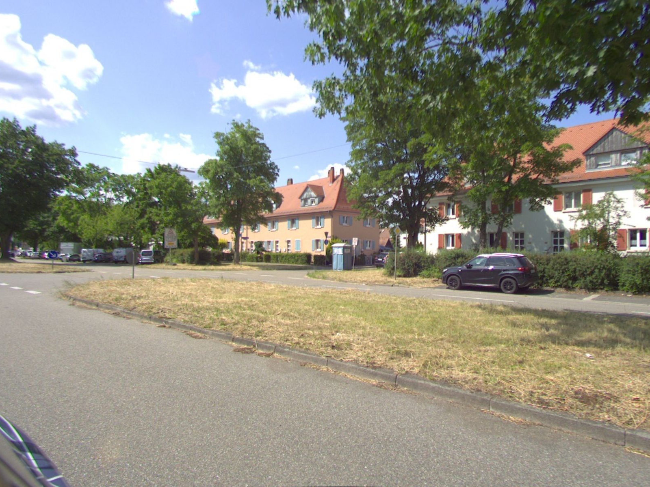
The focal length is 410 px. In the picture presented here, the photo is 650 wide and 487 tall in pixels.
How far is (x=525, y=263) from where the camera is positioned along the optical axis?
54.9 feet

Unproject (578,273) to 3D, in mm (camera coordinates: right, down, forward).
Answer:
(10705, 1231, 16628)

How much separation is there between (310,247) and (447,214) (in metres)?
19.5

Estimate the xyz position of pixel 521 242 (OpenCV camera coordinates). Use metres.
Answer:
(15.14, -0.12, 30.57)

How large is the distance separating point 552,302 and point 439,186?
1372 cm

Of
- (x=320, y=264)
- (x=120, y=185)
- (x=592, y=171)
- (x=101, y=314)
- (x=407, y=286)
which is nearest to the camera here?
(x=101, y=314)

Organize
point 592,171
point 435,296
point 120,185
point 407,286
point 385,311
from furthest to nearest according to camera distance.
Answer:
1. point 120,185
2. point 592,171
3. point 407,286
4. point 435,296
5. point 385,311

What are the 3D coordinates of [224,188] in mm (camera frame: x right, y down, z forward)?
(-9392, -4976, 38335)

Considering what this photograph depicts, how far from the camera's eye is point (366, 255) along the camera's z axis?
50769mm

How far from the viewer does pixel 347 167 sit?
28835 mm

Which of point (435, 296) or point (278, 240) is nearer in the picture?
point (435, 296)

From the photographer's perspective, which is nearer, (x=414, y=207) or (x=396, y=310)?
(x=396, y=310)

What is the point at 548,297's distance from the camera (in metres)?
16.9

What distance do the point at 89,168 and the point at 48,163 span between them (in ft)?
103

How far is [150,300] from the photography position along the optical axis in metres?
11.7

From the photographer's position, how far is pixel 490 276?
55.7ft

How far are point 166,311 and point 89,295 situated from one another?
244 inches

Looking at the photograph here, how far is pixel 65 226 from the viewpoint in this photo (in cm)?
7439

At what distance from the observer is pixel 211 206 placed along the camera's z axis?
38.3 m

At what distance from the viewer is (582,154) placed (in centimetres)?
2760

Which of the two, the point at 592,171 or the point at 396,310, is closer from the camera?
the point at 396,310

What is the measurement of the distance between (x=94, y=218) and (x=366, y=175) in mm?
63055

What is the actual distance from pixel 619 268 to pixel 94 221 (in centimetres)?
7900
